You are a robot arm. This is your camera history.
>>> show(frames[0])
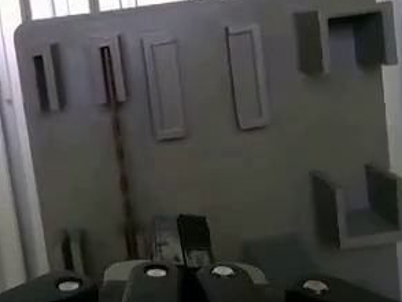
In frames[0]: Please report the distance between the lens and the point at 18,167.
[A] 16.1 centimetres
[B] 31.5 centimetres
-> B
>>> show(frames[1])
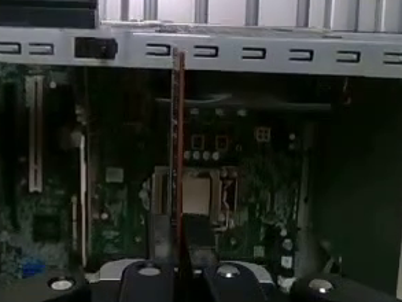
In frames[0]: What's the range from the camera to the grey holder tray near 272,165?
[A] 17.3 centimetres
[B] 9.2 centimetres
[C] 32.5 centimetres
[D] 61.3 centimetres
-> C
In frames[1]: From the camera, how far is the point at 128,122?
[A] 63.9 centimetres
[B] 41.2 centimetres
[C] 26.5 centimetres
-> B
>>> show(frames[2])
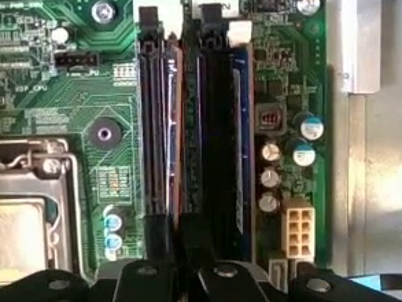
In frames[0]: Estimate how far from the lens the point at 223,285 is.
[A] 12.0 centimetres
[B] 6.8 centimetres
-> A
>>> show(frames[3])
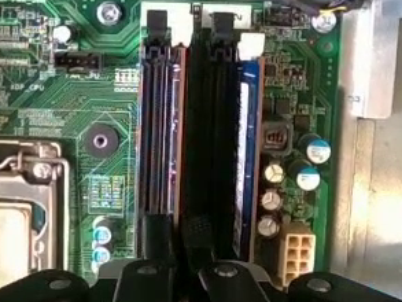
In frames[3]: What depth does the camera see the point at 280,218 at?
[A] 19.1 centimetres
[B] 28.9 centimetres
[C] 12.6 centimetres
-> A
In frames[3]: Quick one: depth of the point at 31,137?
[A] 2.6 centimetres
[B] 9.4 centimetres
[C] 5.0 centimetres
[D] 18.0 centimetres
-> D
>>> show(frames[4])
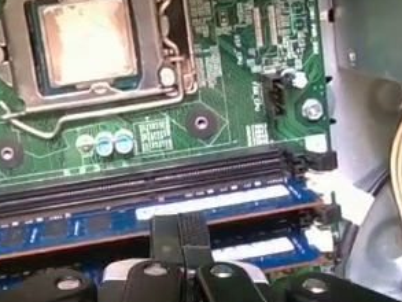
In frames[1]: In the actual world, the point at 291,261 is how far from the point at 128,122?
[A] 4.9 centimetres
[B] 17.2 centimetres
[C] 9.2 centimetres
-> B
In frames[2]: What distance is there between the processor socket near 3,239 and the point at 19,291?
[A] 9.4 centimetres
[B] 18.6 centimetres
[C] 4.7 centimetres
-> A
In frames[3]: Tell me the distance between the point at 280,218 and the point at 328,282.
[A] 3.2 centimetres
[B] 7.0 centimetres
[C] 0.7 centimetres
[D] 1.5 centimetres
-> B
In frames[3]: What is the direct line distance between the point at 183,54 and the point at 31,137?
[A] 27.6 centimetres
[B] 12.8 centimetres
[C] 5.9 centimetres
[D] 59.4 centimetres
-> C
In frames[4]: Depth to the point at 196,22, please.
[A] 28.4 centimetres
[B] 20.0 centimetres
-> B
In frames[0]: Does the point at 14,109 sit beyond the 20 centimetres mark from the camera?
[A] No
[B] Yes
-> B
